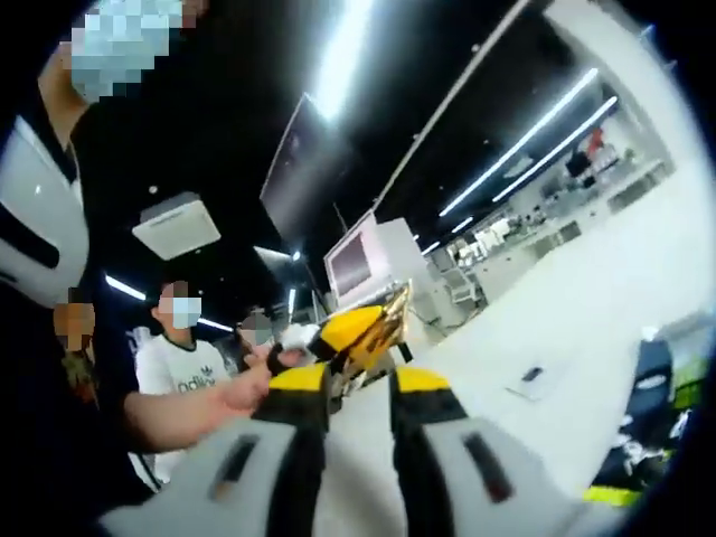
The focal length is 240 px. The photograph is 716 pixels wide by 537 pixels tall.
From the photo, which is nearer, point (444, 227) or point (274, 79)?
point (274, 79)

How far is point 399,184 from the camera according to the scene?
12.842 ft

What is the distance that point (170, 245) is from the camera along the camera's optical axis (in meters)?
2.375

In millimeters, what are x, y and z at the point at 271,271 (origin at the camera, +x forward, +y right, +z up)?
(1426, -544, -36)

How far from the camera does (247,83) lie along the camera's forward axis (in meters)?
1.398

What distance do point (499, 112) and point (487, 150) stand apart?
98.0cm

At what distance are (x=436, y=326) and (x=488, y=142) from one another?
11.337 feet

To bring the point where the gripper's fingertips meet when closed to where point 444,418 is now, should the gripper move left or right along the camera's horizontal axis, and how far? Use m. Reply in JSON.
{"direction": "right", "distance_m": 0.019}

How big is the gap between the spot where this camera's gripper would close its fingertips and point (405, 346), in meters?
0.736

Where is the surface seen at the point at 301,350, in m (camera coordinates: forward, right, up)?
(0.191, -0.048, -0.074)

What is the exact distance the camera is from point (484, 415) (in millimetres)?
169

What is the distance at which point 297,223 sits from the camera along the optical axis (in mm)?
961

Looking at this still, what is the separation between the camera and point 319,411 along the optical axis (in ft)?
0.241

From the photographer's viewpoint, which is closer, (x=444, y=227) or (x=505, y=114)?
(x=505, y=114)

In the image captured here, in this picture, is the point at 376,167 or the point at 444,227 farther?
the point at 444,227

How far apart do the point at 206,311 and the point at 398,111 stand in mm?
5591

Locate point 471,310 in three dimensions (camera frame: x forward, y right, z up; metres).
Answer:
(3.095, 1.662, -0.651)

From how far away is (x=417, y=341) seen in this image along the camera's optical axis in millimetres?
1909

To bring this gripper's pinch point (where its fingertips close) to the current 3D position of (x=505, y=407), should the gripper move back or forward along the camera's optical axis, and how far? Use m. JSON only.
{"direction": "forward", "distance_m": 0.033}

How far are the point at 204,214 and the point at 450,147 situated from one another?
366.6 centimetres

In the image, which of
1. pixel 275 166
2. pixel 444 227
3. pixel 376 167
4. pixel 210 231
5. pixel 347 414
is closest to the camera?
pixel 347 414

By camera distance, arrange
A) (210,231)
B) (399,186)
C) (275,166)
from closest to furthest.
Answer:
1. (275,166)
2. (210,231)
3. (399,186)

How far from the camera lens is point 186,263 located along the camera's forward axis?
3328 millimetres

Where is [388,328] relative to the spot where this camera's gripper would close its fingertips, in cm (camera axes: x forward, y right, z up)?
(2.9, 1.0, 1.2)

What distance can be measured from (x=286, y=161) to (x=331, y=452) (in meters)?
0.908

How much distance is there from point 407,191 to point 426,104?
204.2 centimetres

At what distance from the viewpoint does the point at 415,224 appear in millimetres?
5404
